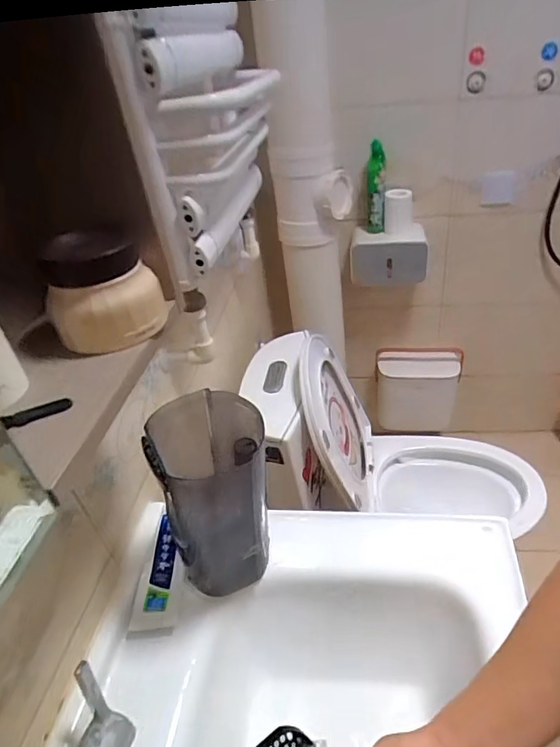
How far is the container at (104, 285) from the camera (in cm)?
38.2
